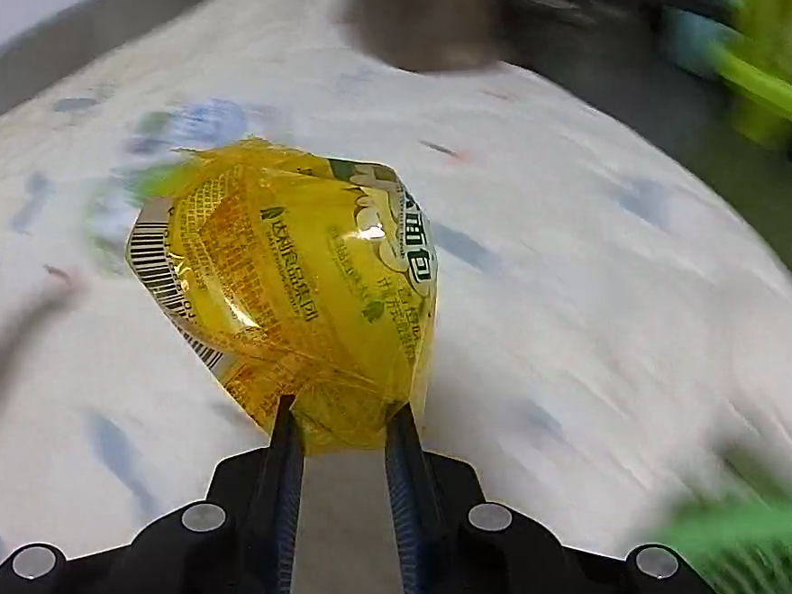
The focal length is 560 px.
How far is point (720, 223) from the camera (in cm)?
27.9
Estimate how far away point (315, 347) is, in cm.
11.4
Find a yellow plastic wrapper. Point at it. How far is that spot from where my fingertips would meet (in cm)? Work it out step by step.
Where the fingertips would meet: at (341, 428), depth ~ 12.9 cm
Yellow plastic wrapper: at (304, 285), depth ~ 11.6 cm
Forward = object depth - fingertip depth = 11.6 - 12.9 = -1.3 cm
Right of the fingertips ~ -0.8 cm
Down from the fingertips ~ -3.4 cm
Distance = sqrt(forward**2 + right**2 + down**2) = sqrt((-1.3)**2 + (-0.8)**2 + (-3.4)**2) = 3.7 cm
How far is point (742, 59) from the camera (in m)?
0.31
